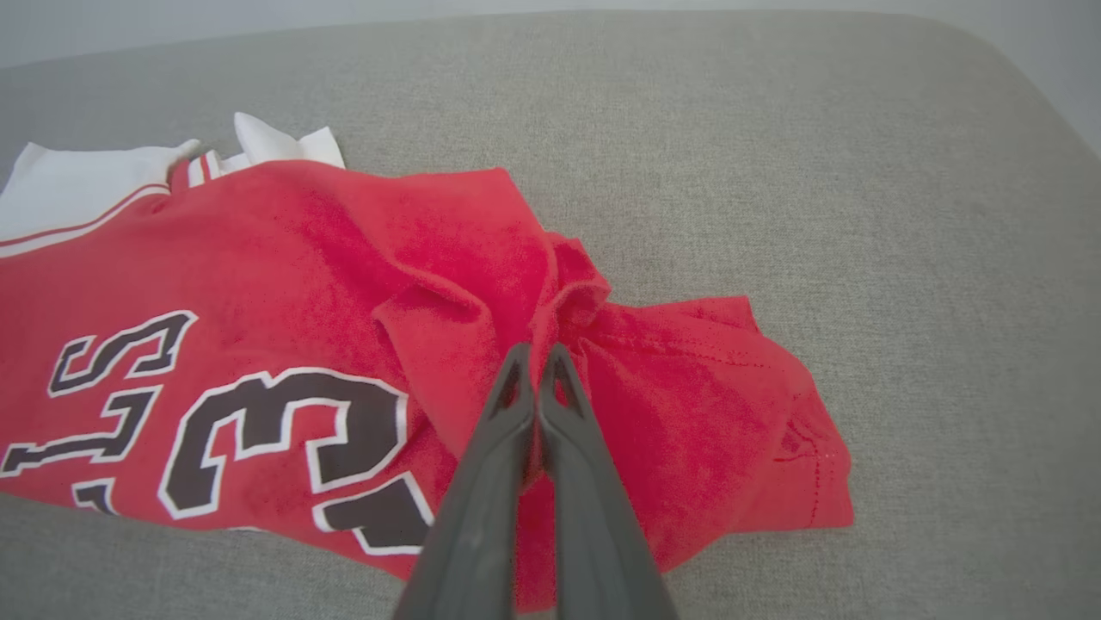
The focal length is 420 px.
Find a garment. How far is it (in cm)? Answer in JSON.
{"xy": [300, 259], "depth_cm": 16.1}
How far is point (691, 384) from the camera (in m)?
0.137
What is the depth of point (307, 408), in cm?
13.1
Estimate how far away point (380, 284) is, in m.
0.153
